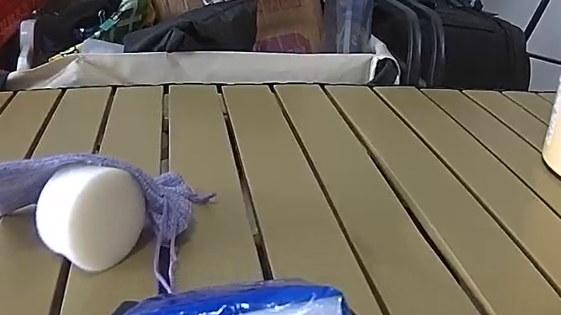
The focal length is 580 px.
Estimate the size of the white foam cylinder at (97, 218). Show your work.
Physical size ≈ 6.4 cm
Edges: (35, 212), (143, 224)
Size in pixels = √((143 − 35)² + (224 − 212)²) = 109 px
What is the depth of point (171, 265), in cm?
33.2
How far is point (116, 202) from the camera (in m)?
0.320
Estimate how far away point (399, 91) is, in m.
0.650
